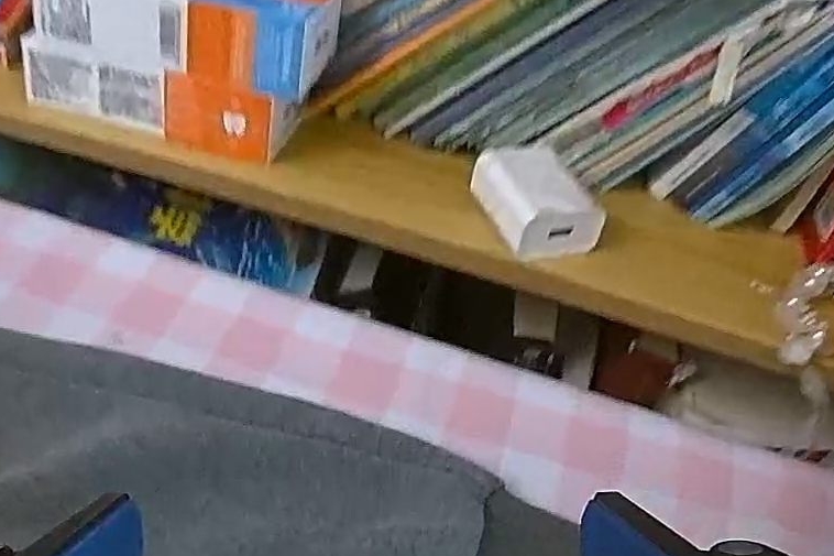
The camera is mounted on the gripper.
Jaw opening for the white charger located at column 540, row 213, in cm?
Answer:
6.2 cm.
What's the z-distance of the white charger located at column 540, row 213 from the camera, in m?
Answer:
0.338 m.
